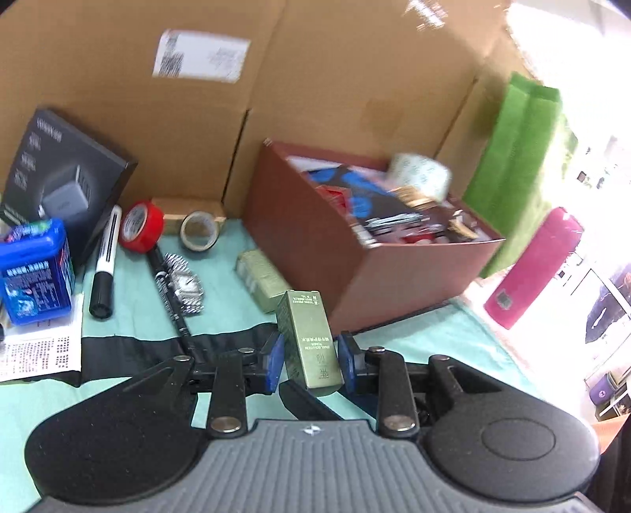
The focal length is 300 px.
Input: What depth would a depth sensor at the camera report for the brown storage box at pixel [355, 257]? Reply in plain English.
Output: The camera is separated from the brown storage box at pixel [355, 257] by 7.4 inches.
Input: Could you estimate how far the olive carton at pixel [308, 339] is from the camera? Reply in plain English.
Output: The olive carton at pixel [308, 339] is at a depth of 5.4 inches.
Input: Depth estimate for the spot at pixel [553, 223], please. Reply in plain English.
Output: From where the picture was taken, the spot at pixel [553, 223] is about 11.2 inches away.
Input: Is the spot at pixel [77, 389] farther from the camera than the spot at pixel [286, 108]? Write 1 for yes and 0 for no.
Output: 0
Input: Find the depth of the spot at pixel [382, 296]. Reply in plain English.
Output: The z-distance from the camera to the spot at pixel [382, 296] is 9.3 inches.
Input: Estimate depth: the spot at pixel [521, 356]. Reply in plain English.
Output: Along the camera's viewing axis, the spot at pixel [521, 356] is 12.3 inches out.
